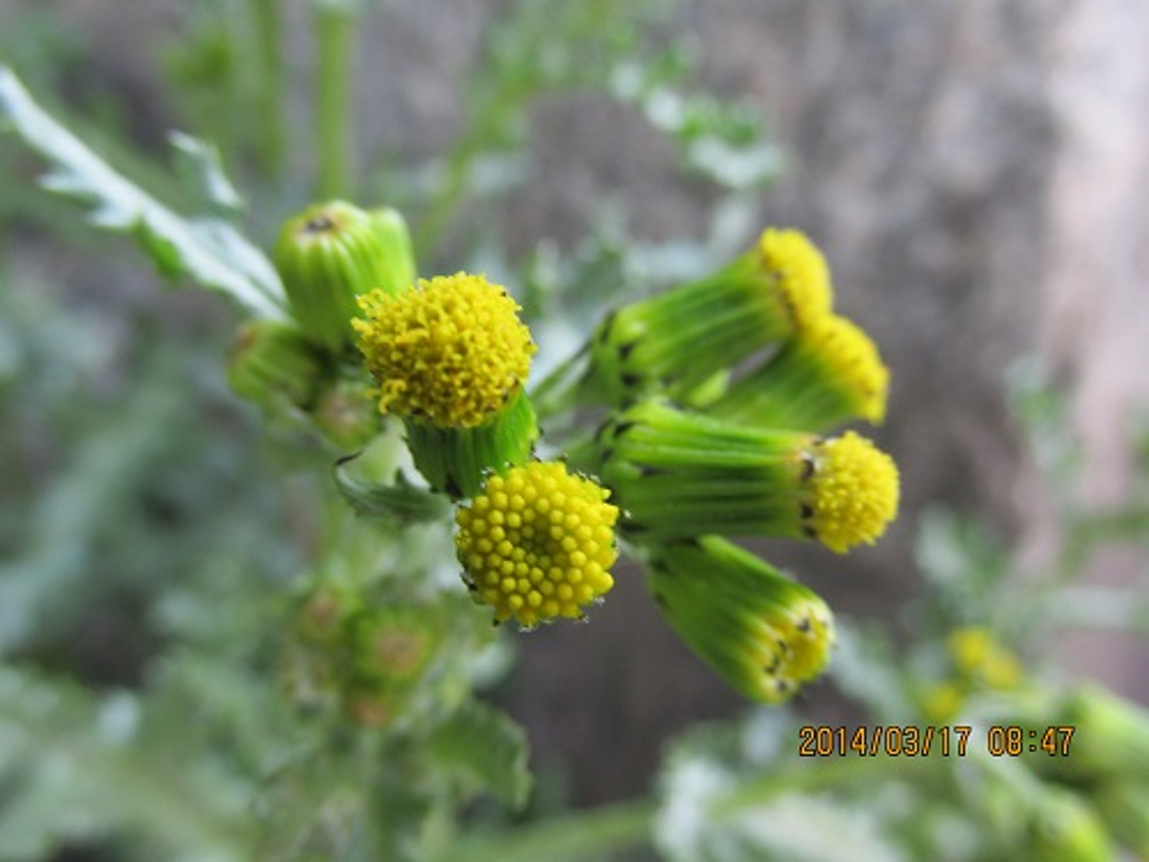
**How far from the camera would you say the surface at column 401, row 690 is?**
6.5 cm.

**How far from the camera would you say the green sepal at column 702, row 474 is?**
5.9 cm.

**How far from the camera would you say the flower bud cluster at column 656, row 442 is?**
6.0 cm.

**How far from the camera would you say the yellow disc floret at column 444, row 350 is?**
5.4 cm.

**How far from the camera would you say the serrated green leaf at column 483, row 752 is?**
6.5 cm.

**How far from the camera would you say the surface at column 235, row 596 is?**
9.7 cm.

